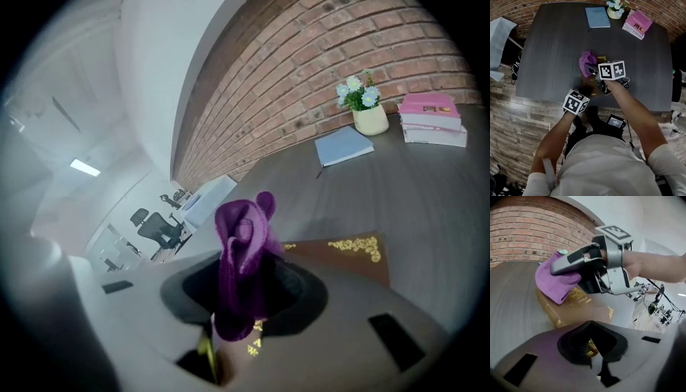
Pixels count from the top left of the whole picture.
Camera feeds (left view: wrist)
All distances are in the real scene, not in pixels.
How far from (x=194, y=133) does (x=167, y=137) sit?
0.408 metres

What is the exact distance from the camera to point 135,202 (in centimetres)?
283.6

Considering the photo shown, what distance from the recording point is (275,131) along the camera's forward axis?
569 mm

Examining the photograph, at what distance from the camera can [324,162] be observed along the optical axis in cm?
27.7

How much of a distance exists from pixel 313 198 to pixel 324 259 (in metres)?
0.159

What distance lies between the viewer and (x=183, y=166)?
1.949 meters

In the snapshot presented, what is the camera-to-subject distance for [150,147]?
2.080 m

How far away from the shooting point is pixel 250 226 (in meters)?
0.093

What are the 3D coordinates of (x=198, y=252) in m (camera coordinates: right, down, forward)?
(-0.154, 0.203, 0.356)

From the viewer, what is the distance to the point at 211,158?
1169 millimetres

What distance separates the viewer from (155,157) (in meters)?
2.378

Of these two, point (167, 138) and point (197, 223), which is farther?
point (167, 138)

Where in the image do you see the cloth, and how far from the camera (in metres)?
(240, 252), 0.088 metres

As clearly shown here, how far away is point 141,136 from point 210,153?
2358 mm

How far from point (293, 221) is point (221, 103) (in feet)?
2.554

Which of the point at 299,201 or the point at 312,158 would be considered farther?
the point at 312,158

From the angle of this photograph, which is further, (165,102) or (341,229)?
(165,102)

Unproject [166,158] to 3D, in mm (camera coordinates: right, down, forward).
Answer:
(-1387, -621, 1812)
